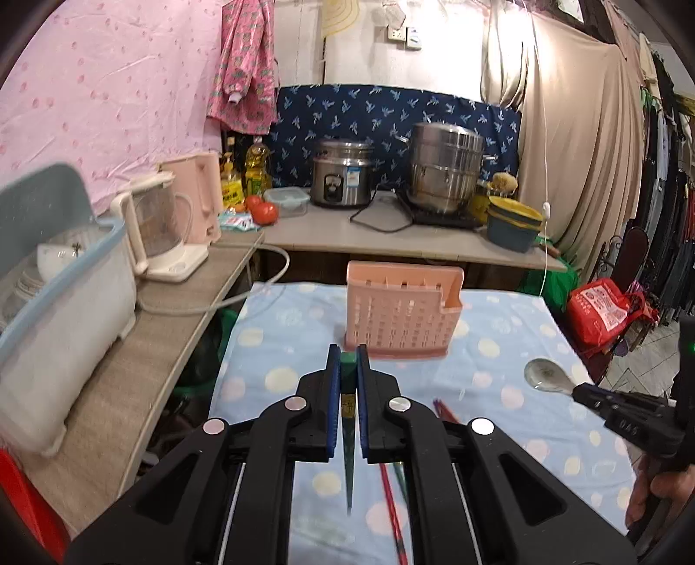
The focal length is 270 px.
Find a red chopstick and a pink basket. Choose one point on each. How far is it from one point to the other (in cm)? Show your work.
Red chopstick: at (382, 467), depth ≈ 27.6 cm
Pink basket: at (404, 310), depth ≈ 38.6 cm
Offset in the image plane ≈ 19.5 cm
Depth offset = 38.6 - 27.6 = 11.0 cm
Distance = √(offset in the image plane² + depth offset²) = √(19.5² + 11.0²) = 22.4 cm
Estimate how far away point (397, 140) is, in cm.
109.5
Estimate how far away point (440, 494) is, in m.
0.038
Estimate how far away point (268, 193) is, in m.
0.928
